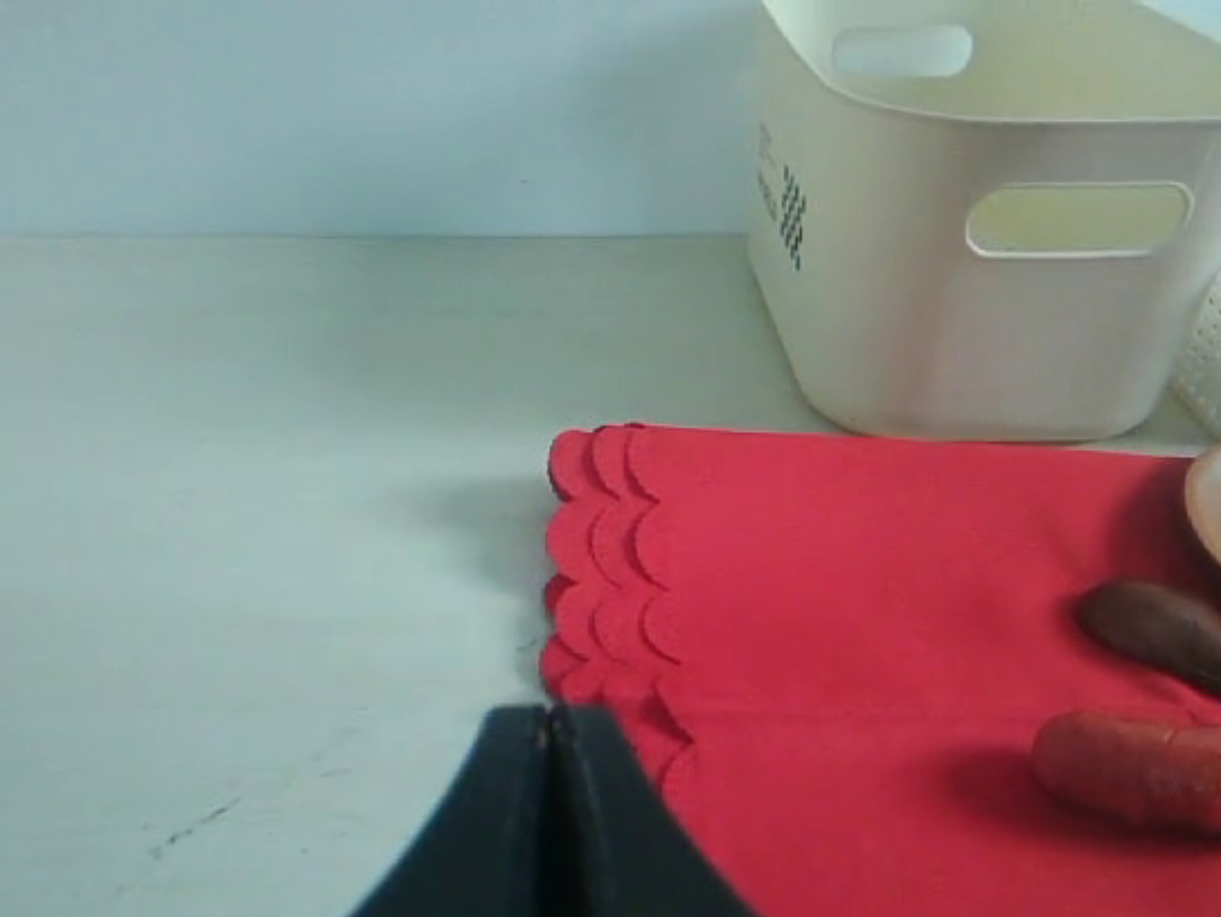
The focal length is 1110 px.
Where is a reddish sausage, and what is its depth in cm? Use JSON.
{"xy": [1134, 771], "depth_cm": 30.3}
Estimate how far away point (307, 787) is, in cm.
33.3
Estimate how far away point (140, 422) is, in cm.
49.9
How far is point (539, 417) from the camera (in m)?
0.50
